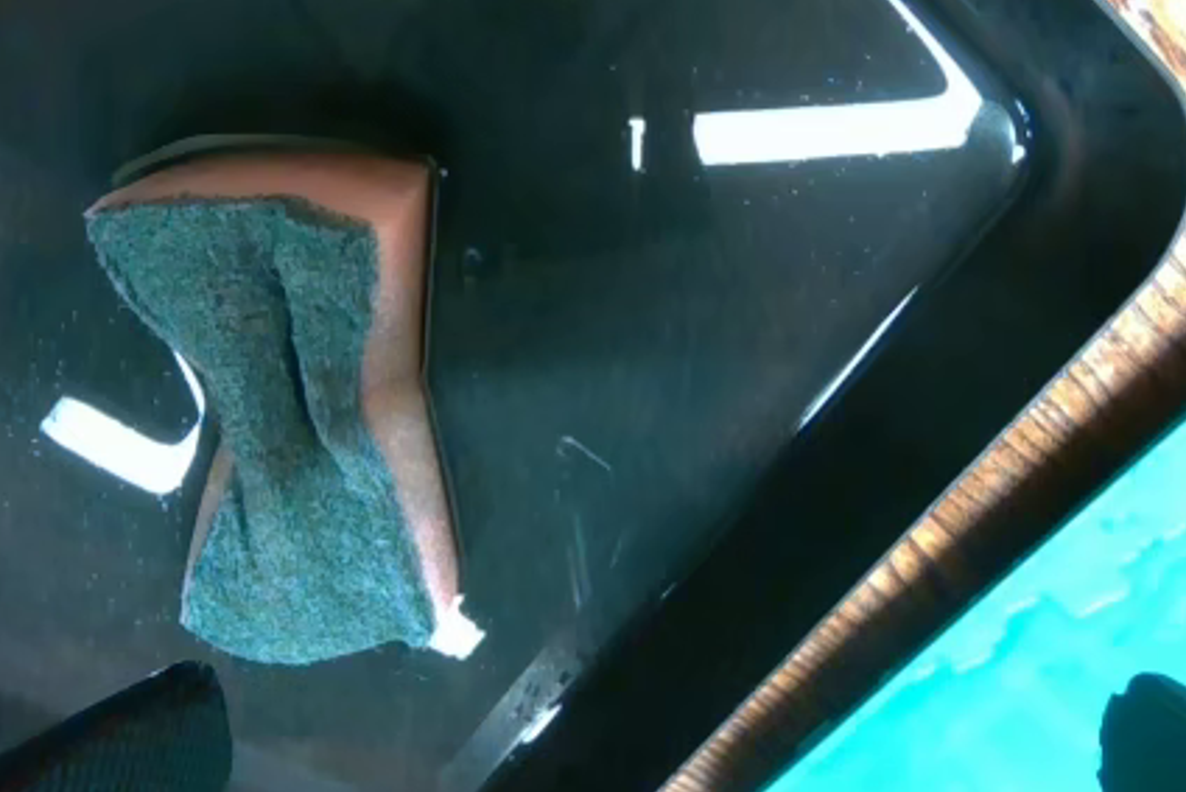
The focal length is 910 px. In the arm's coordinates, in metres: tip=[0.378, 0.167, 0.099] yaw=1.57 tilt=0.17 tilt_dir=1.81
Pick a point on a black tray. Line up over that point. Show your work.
Black tray: at (695, 306)
Going straight down, the gripper lands at: (585, 353)
Gap right in the image ≈ 0.022 m
Gap up in the image ≈ 0.010 m
Image right, in the arm's axes = (cos(yaw), sin(yaw)) = (cos(1.57), sin(1.57)) = (0.001, 1.000)
Image up, in the arm's axes = (-sin(yaw), cos(yaw)) = (-1.000, 0.001)
Move = gap right * image right + gap up * image up = 0.022 * (0.001, 1.000) + 0.010 * (-1.000, 0.001) = (-0.010, 0.022) m
New position = tip + move = (0.378, 0.167) + (-0.010, 0.022) = (0.368, 0.189) m
Length of the move = sqrt((-0.010)^2 + 0.022^2) = 0.024 m
Lined up before moving (within 0.02 m)? 0.024 >= 0.02, so no
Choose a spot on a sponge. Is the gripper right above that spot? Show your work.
Sponge: at (303, 432)
Going straight down, the gripper lands at: (585, 353)
Gap right in the image ≈ -0.052 m
Gap up in the image ≈ -0.002 m
Image right, in the arm's axes = (cos(yaw), sin(yaw)) = (cos(1.57), sin(1.57)) = (0.001, 1.000)
Image up, in the arm's axes = (-sin(yaw), cos(yaw)) = (-1.000, 0.001)
Move = gap right * image right + gap up * image up = -0.052 * (0.001, 1.000) + (-0.002) * (-1.000, 0.001) = (0.002, -0.052) m
New position = tip + move = (0.378, 0.167) + (0.002, -0.052) = (0.380, 0.115) m
Length of the move = sqrt(0.002^2 + (-0.052)^2) = 0.052 m
Lined up (within 0.02 m)? 0.052 >= 0.02, so no
